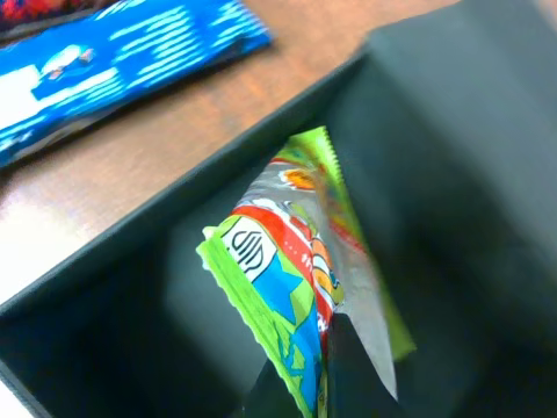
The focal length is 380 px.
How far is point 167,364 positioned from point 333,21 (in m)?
0.238

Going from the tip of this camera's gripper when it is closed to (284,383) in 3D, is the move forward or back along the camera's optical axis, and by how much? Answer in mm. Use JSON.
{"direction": "back", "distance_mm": 30}

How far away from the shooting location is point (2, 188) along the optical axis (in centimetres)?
19.9

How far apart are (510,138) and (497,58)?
0.125 m

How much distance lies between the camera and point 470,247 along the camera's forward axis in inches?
7.82

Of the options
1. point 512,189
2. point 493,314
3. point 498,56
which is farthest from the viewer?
point 498,56

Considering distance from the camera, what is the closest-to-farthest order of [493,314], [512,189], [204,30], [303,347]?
[303,347], [512,189], [204,30], [493,314]

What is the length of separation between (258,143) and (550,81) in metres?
0.278

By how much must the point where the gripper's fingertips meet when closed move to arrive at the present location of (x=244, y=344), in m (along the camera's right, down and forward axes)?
(-0.026, 0.038, 0.110)

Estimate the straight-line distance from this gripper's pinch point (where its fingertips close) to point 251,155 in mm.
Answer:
109

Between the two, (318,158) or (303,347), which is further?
(318,158)

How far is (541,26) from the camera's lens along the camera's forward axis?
304 mm

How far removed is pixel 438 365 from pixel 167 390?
0.157 meters

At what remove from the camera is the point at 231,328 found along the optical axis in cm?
20.5

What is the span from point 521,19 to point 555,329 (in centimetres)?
26.1

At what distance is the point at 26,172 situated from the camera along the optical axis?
7.96 inches

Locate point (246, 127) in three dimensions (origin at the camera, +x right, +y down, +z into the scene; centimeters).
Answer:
(-1.9, -5.0, 23.1)

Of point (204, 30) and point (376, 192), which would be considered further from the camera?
point (376, 192)

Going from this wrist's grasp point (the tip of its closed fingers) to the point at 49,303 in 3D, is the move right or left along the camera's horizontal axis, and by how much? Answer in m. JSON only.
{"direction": "left", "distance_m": 0.097}

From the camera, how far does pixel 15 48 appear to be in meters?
0.173

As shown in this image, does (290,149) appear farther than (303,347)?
Yes

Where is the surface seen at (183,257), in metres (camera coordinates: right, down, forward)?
(-0.050, 0.026, 0.207)

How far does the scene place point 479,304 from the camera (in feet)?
0.738

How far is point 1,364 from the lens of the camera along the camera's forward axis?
0.381 feet

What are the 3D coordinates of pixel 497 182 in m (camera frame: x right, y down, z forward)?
(0.101, -0.012, 0.165)

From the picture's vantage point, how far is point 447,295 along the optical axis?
23.3 centimetres

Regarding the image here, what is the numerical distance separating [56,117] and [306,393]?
0.562 ft
